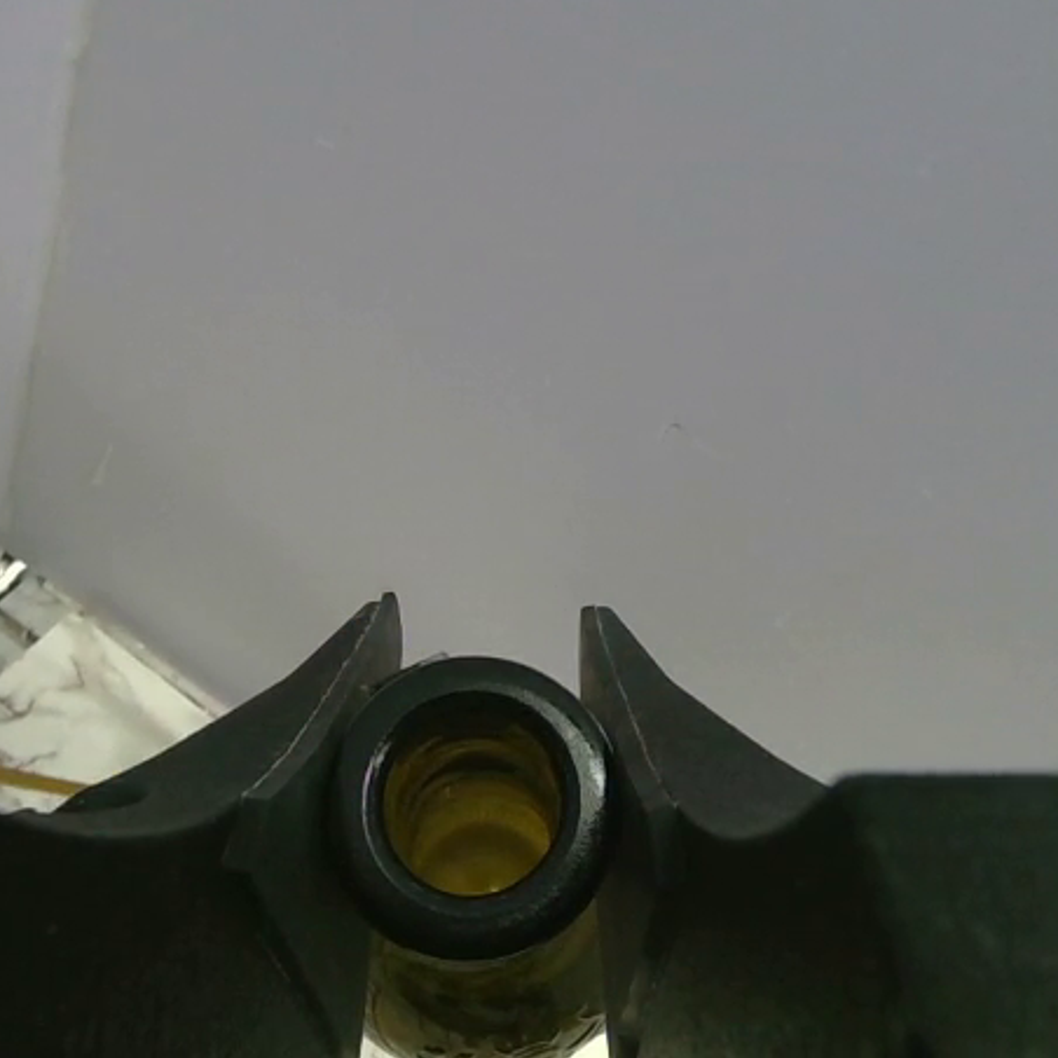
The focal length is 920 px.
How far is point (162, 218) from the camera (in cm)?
30.1
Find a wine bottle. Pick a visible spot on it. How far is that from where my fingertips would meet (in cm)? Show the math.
Where the fingertips would meet: pixel (490, 626), depth: about 14.9 cm
Wine bottle: pixel (469, 792), depth: about 10.5 cm
Forward = object depth - fingertip depth = 10.5 - 14.9 = -4.4 cm
Right of the fingertips: about 0.0 cm
Down from the fingertips: about 1.3 cm
Total distance = sqrt(forward^2 + right^2 + down^2) = sqrt((-4.4)^2 + 0.0^2 + 1.3^2) = 4.6 cm
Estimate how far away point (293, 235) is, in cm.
28.5
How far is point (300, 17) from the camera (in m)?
0.241
